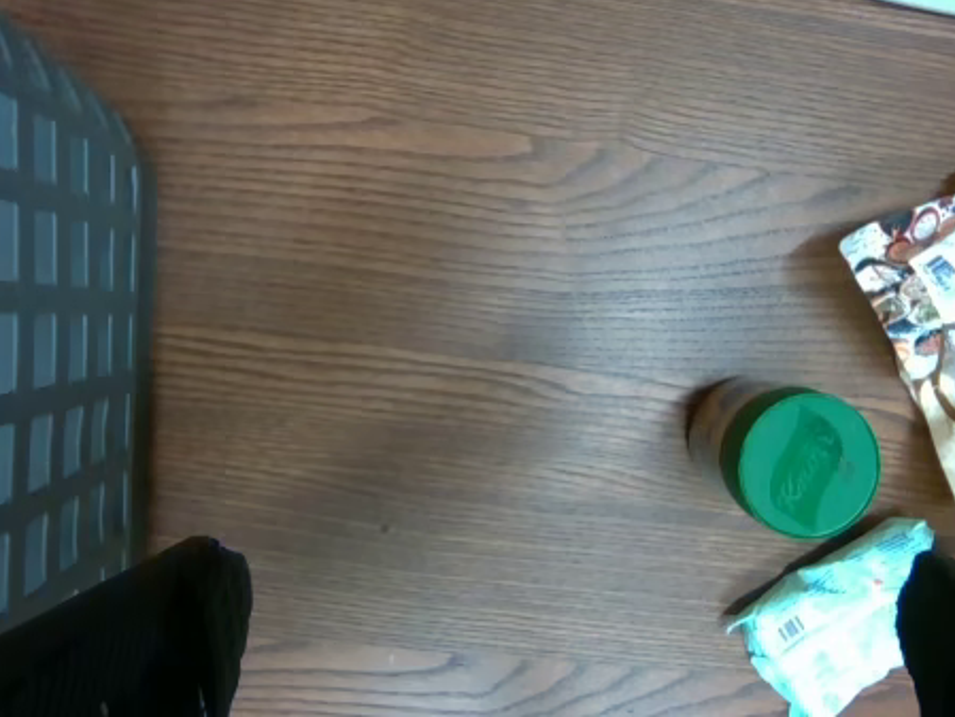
1. What's the left-right separation from the fingertips to the dark grid basket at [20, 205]?
(1) 18 centimetres to the right
(2) 18 centimetres to the left
(2) 18 centimetres to the left
2. Report the distance the dark grid basket lies ahead of the fingertips along the gripper's heading.
(1) 15 centimetres
(2) 9 centimetres
(3) 5 centimetres
(4) 3 centimetres
(1) 15 centimetres
